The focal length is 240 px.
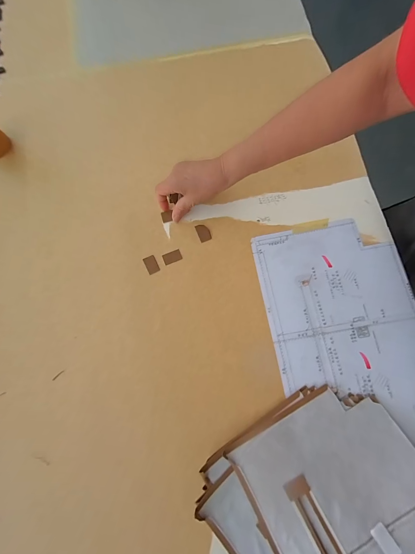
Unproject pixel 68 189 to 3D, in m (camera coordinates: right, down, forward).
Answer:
(-0.270, -0.170, 0.466)

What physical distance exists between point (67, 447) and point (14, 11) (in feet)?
3.010

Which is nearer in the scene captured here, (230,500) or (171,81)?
(230,500)

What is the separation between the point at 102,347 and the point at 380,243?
512 millimetres

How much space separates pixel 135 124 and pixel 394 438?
0.694 metres

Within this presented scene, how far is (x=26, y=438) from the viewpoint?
366 millimetres

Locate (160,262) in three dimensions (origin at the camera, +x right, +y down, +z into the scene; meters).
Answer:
(-0.084, -0.026, 0.428)

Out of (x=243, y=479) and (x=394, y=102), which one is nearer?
(x=394, y=102)

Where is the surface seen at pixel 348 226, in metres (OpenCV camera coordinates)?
(0.254, -0.091, 0.431)

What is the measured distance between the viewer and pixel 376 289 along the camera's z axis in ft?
1.331

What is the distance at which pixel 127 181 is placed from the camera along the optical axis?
464 mm

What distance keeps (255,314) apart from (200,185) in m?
0.229

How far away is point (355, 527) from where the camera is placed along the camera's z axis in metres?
0.305

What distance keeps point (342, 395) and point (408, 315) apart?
0.561 feet

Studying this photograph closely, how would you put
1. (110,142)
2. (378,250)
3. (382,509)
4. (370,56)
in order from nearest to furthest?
1. (370,56)
2. (382,509)
3. (378,250)
4. (110,142)

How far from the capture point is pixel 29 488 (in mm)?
346

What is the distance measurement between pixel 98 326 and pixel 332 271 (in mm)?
412

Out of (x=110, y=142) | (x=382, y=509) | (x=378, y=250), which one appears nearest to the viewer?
(x=382, y=509)

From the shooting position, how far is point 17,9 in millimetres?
556

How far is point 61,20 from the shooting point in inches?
22.30

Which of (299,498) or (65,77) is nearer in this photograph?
(299,498)

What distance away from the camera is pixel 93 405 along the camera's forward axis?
0.380 meters

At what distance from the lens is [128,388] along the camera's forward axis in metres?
0.386
